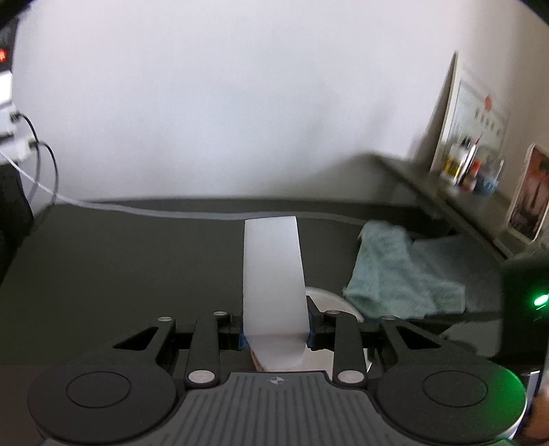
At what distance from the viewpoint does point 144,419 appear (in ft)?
0.127

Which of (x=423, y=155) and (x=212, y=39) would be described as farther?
(x=423, y=155)

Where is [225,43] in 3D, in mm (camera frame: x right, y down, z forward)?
(-83, -311, 321)

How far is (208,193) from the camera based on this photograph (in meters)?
0.475

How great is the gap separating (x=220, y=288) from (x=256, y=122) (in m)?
0.291

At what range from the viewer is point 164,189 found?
17.42 inches

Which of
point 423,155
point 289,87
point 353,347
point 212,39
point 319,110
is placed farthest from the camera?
point 423,155

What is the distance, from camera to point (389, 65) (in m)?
0.403

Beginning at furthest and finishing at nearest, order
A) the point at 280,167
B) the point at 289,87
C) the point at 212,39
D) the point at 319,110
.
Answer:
the point at 280,167
the point at 319,110
the point at 289,87
the point at 212,39

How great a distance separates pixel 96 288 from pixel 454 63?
847 millimetres

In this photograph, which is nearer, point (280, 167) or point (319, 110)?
point (319, 110)

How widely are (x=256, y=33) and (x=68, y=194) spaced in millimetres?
460

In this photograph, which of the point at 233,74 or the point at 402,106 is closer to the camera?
the point at 233,74

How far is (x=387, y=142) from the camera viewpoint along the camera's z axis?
0.515 meters

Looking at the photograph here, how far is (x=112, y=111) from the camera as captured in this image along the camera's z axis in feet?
1.072

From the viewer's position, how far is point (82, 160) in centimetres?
35.3

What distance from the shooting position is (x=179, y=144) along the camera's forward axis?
1.323 feet

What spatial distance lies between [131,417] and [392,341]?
0.078 m

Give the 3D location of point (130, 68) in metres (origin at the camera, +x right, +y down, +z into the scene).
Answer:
(-0.238, -0.272, 0.295)

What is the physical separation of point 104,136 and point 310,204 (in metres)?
0.430

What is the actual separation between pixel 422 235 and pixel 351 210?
18.3cm

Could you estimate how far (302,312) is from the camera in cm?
10.7

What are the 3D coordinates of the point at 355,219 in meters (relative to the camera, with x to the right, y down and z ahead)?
(0.165, -0.035, 0.519)
